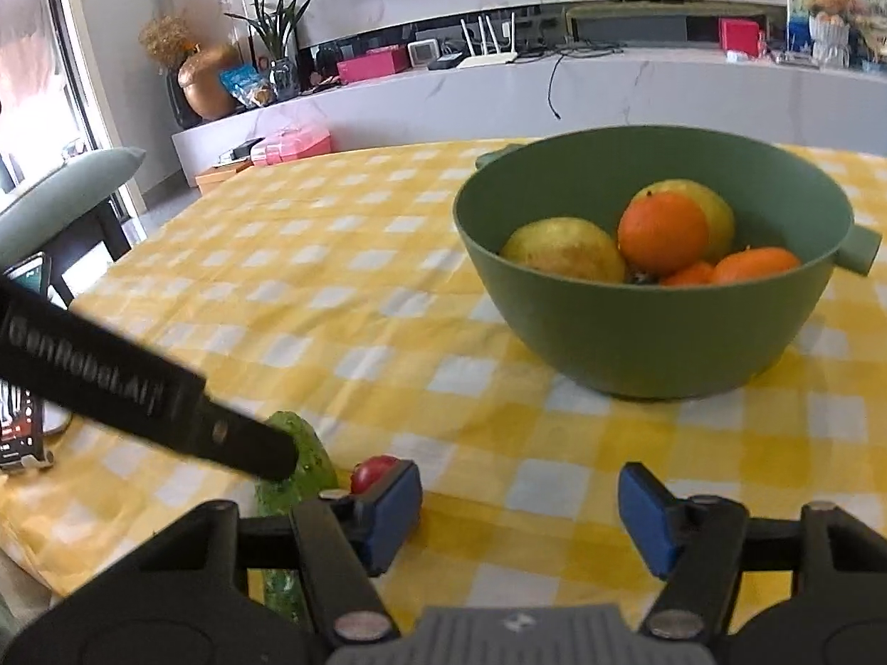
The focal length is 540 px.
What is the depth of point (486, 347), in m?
0.289
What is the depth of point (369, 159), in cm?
59.6
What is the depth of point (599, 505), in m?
0.203
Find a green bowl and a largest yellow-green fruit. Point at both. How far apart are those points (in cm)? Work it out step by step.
Green bowl: pixel (621, 339), depth ≈ 19.7 cm
Largest yellow-green fruit: pixel (565, 246), depth ≈ 24.8 cm
Offset in the image plane ≈ 4.7 cm
Depth offset = 24.8 - 19.7 = 5.1 cm
Distance = sqrt(offset in the image plane^2 + depth offset^2) = sqrt(4.7^2 + 5.1^2) = 6.9 cm
